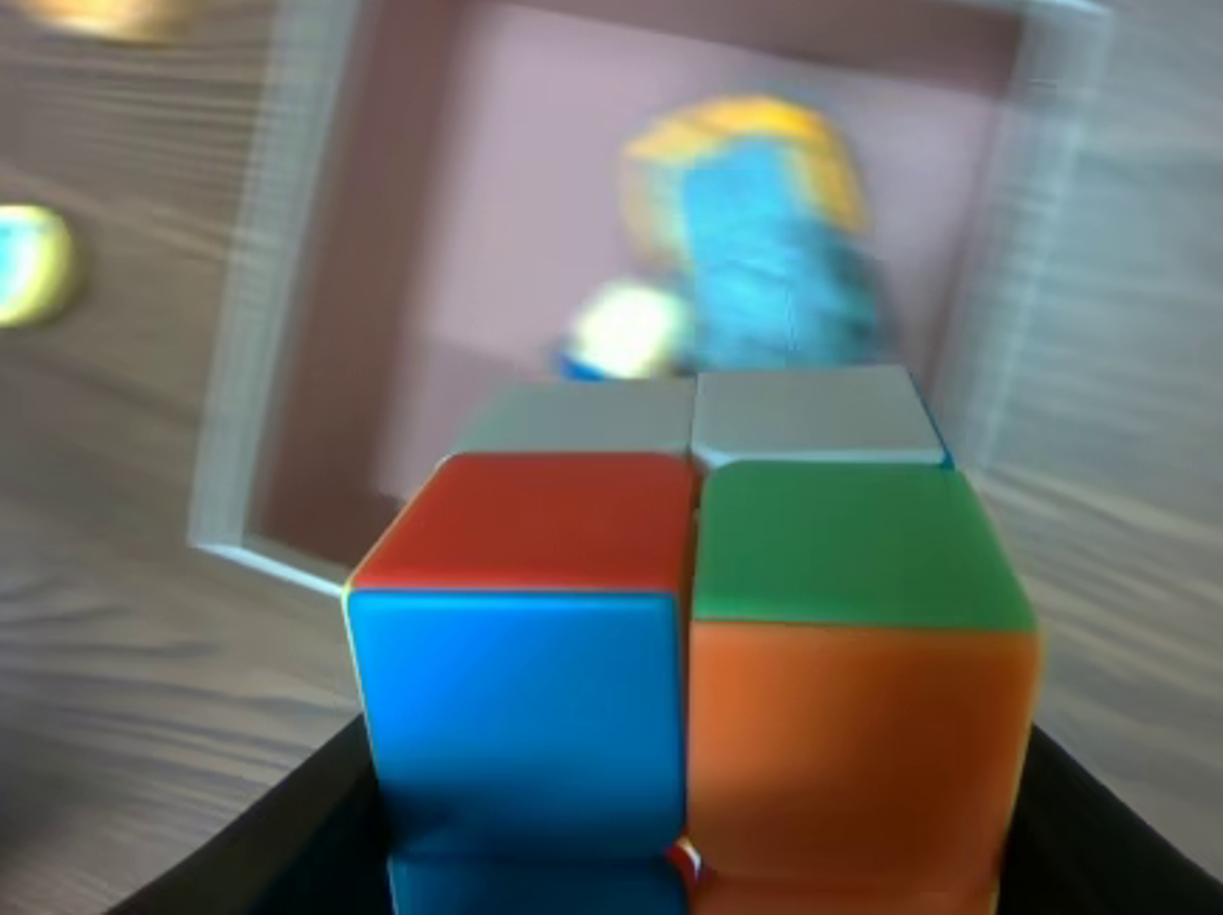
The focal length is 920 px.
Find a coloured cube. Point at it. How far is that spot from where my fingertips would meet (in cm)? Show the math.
Where the fingertips would meet: pixel (684, 739), depth ≈ 9.5 cm
Coloured cube: pixel (515, 588), depth ≈ 6.6 cm
Ahead = object depth - fingertip depth = 6.6 - 9.5 = -2.9 cm
Right of the fingertips ≈ -1.2 cm
Down from the fingertips ≈ -2.1 cm
Straight-line distance = sqrt(ahead^2 + right^2 + down^2) = sqrt((-2.9)^2 + (-1.2)^2 + (-2.1)^2) = 3.8 cm
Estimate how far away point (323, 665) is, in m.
0.359
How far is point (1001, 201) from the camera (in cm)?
29.7
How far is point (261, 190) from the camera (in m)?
0.353
